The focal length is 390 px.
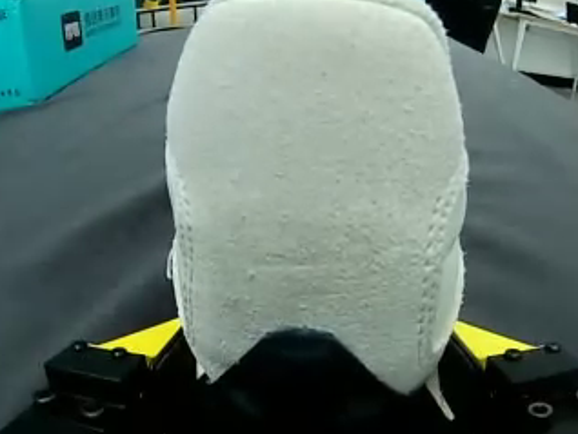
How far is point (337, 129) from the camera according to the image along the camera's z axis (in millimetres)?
63

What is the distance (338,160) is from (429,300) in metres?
0.033

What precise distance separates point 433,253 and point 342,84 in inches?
1.37

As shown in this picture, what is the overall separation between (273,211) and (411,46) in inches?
1.49

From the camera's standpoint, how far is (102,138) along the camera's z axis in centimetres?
29.8

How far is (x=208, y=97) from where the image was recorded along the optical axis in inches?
2.54

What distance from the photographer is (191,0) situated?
2.430 meters

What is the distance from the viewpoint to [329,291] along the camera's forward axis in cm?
7.0

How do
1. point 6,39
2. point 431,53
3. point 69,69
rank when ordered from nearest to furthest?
1. point 431,53
2. point 6,39
3. point 69,69

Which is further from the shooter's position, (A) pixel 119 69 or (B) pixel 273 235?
(A) pixel 119 69

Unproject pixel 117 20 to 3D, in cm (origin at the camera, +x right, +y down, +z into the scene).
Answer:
(-33.3, -35.9, 60.4)

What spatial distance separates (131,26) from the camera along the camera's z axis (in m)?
0.668

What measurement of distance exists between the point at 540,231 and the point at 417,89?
169mm

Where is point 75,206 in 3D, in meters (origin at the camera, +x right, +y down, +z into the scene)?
(-0.134, -0.004, 0.214)

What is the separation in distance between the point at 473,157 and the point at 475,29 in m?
2.016

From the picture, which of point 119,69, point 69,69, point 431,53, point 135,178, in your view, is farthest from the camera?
point 119,69

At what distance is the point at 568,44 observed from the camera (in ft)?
9.499

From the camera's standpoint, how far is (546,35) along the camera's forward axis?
2868 millimetres

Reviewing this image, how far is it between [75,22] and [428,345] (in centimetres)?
61.8

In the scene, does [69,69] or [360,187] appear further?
[69,69]

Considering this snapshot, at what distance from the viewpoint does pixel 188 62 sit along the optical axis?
0.065 m

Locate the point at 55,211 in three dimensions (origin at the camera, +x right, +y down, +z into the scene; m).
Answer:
(-0.147, 0.000, 0.210)

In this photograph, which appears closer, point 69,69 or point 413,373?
point 413,373
